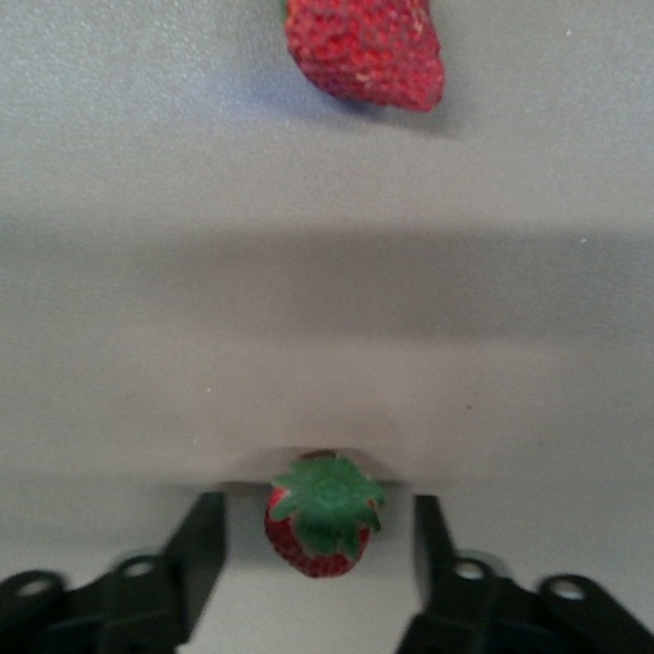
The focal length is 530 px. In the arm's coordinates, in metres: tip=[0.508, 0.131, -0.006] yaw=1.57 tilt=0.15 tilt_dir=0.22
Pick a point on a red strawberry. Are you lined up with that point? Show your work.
Red strawberry: at (368, 51)
Where the gripper would land: (323, 521)
Offset right in the image ≈ 0.014 m
Offset up in the image ≈ 0.126 m
Image right, in the arm's axes = (cos(yaw), sin(yaw)) = (cos(1.57), sin(1.57)) = (0.001, 1.000)
Image up, in the arm's axes = (-sin(yaw), cos(yaw)) = (-1.000, 0.001)
Move = offset right × image right + offset up × image up = 0.014 × (0.001, 1.000) + 0.126 × (-1.000, 0.001) = (-0.126, 0.014) m
Target = tip + move = (0.508, 0.131) + (-0.126, 0.014) = (0.382, 0.145) m
Length of the move = √((-0.126)² + 0.014²) = 0.127 m
Lined up (within 0.02 m)? 0.127 ≥ 0.02, so no
